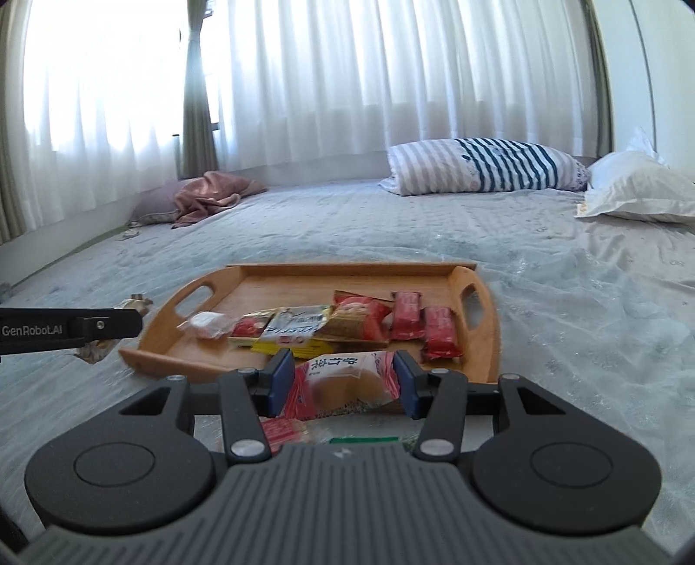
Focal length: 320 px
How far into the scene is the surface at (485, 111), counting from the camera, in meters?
1.389 m
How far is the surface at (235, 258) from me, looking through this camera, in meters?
0.544 m
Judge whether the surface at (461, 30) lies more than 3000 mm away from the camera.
no
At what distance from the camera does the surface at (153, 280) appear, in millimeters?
494 mm
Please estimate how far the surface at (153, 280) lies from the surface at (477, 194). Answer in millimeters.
1043 mm
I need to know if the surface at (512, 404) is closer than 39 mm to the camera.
no
